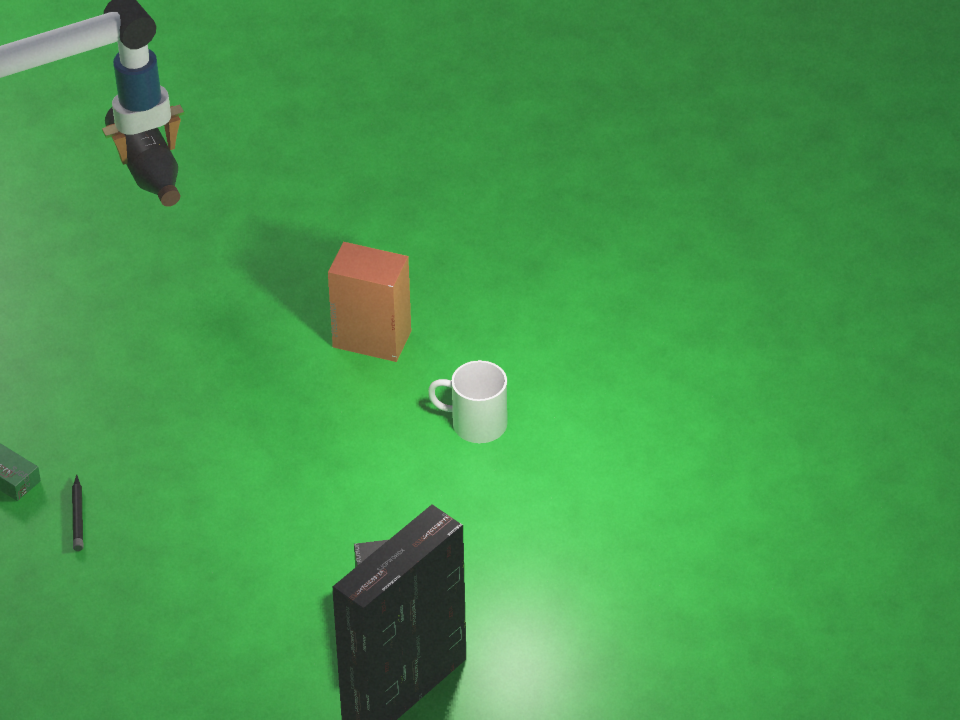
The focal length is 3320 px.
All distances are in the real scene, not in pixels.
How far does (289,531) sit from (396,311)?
0.381 meters

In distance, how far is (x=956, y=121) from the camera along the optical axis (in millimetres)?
5265

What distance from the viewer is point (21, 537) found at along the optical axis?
15.384 ft

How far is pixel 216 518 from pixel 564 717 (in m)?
0.605

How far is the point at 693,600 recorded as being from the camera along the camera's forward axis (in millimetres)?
4594

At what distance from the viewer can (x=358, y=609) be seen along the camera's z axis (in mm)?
4241

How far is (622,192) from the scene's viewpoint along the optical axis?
5.162m

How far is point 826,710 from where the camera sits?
4.459m

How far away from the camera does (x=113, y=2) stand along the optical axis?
4.710 m

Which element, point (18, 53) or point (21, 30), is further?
point (21, 30)

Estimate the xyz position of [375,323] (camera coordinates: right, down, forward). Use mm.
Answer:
(-153, -54, 4869)

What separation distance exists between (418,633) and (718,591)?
1.544 feet

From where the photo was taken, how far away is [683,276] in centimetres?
503.2

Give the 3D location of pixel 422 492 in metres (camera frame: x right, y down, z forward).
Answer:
(-0.082, 0.189, 4.738)

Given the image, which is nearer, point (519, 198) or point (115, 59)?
point (115, 59)

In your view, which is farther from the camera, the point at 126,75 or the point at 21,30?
the point at 21,30

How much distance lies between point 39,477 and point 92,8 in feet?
3.429
